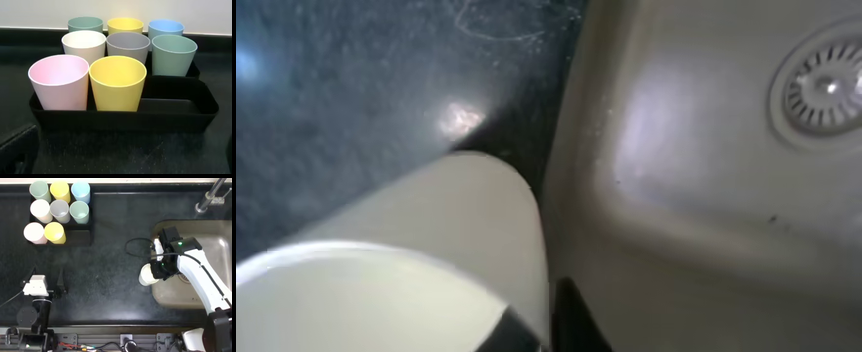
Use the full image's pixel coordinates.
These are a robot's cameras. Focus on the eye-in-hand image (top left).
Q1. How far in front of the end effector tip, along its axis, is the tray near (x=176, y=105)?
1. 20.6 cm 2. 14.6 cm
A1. 1. 20.6 cm

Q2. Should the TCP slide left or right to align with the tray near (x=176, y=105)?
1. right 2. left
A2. 1. right

